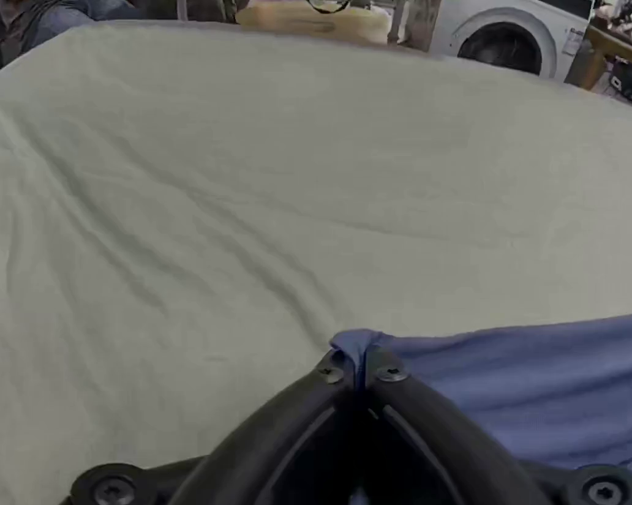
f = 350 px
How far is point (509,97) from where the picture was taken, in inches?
Approximately 23.6 inches.
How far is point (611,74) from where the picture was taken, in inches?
Approximately 108.4 inches.
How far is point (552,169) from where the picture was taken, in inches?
Approximately 16.9 inches.
